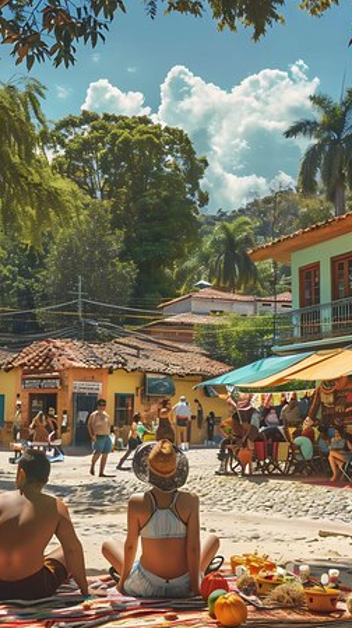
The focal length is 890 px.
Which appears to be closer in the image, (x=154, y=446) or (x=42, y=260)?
(x=154, y=446)

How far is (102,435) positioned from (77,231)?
30.4 metres

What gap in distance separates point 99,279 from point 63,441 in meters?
14.9

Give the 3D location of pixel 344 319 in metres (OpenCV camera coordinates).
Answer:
(4.67, 0.15, 24.79)

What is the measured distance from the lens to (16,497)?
18.7ft

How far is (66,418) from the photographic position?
35.3 metres

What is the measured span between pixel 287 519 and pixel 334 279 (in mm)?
13872

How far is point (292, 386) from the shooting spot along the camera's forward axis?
36099 millimetres

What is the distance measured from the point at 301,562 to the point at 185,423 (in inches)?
836

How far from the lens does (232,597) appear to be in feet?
16.7

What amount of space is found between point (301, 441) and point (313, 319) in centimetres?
813

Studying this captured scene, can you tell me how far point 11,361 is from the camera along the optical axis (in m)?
38.8

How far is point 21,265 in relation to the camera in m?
53.6

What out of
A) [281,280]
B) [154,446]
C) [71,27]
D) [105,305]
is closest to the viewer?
[154,446]

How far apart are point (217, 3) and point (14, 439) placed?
3068cm

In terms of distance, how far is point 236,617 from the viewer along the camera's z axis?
5.03 m

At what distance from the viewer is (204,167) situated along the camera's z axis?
54.8 metres

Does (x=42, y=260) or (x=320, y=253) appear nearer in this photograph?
(x=320, y=253)

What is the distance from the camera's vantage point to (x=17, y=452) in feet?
85.5

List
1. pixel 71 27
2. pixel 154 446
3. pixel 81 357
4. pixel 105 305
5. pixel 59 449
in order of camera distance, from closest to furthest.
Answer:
pixel 154 446, pixel 71 27, pixel 59 449, pixel 81 357, pixel 105 305

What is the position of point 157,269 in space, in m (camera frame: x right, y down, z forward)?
(-1.14, -2.71, 53.98)

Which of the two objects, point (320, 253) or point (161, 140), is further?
point (161, 140)

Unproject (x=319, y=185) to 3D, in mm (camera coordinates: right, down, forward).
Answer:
(7193, -6459, 44763)
